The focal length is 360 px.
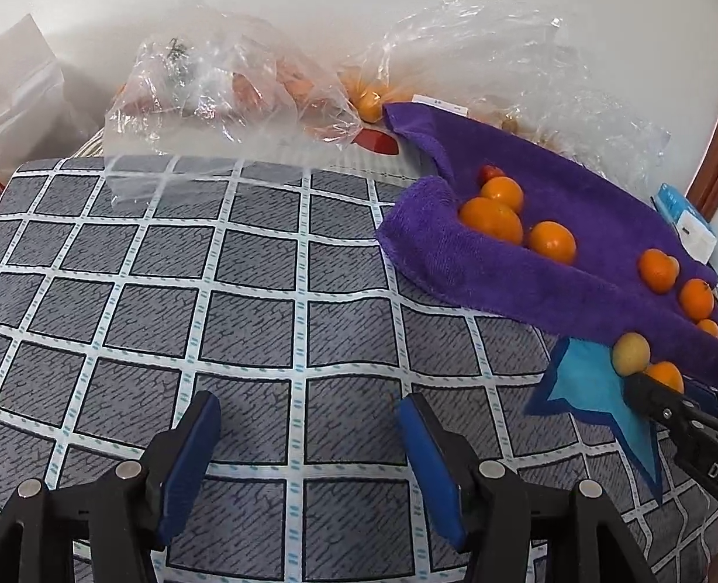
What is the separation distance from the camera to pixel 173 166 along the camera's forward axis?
7.49 inches

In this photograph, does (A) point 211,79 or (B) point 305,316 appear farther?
(A) point 211,79

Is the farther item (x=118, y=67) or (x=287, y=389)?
(x=118, y=67)

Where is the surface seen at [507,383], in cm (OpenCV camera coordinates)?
(6.9, 4.1, 15.1)

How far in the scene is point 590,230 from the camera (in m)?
0.280

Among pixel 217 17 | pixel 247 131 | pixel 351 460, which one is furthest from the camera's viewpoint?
pixel 217 17

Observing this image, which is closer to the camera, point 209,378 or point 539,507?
point 539,507

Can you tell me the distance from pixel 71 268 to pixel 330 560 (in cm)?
17.1

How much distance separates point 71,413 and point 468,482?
0.131 m

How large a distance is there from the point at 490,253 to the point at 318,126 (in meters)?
0.137

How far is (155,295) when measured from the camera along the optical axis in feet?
0.456

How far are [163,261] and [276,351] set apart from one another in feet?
0.241

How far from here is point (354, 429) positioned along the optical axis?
0.119 metres

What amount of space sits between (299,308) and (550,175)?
0.299 meters

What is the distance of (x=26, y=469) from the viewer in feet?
0.233

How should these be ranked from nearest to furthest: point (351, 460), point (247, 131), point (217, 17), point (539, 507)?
point (539, 507), point (351, 460), point (247, 131), point (217, 17)

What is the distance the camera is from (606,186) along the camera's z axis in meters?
0.313

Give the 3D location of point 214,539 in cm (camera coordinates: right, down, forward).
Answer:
(-4.1, 7.6, 8.4)

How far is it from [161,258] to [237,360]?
2.70 inches

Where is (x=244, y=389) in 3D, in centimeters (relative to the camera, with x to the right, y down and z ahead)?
(-4.1, 3.6, 12.2)

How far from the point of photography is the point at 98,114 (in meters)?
0.365

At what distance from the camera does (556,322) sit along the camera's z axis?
0.174 m

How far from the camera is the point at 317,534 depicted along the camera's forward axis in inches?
3.63
